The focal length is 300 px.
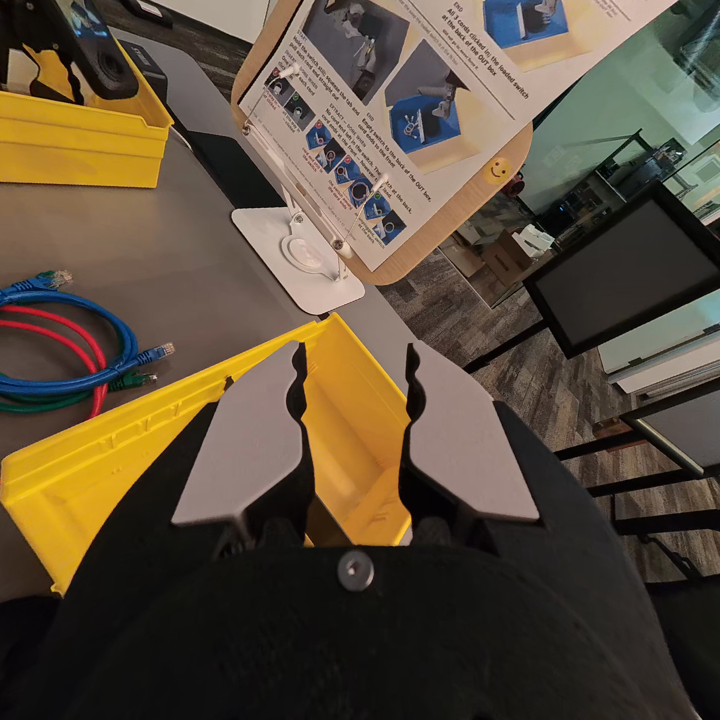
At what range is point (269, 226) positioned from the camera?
52.3 cm

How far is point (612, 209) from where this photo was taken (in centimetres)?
496.8

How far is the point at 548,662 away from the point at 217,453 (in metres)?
0.07

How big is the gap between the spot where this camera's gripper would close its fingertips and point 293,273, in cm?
39.5

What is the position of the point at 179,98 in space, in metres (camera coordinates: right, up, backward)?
(-0.342, 0.497, -0.573)

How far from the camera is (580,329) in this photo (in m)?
0.72

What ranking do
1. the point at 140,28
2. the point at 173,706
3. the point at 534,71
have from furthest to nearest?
the point at 140,28, the point at 534,71, the point at 173,706

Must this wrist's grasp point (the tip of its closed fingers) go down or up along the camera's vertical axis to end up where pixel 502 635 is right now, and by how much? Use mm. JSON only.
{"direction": "down", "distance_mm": 46}

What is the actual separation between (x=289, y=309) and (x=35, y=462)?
327 mm

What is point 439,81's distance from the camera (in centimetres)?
31.0

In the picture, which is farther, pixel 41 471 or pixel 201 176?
pixel 201 176

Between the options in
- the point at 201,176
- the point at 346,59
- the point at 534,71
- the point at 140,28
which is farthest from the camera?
the point at 140,28

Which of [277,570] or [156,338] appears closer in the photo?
[277,570]

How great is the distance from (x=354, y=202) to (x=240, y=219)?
0.768ft

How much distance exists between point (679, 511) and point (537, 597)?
4046 millimetres

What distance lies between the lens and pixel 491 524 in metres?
0.06

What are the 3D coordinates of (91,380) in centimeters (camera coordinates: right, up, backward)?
(-22.5, -1.7, -25.3)

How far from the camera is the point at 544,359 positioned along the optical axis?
2782mm

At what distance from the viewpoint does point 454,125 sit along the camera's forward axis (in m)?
0.31

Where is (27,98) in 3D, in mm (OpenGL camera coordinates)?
(-307, 242, -279)

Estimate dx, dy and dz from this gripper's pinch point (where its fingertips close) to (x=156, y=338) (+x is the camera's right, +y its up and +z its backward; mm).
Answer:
(-225, 18, -191)

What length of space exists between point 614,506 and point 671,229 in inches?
89.09

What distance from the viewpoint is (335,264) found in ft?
1.85

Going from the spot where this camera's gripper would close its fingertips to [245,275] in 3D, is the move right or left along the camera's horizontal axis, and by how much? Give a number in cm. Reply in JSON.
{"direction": "left", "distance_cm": 16.8}

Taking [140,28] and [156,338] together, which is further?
[140,28]

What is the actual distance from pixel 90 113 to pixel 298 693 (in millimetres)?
490

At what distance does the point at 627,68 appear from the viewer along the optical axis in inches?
173.04
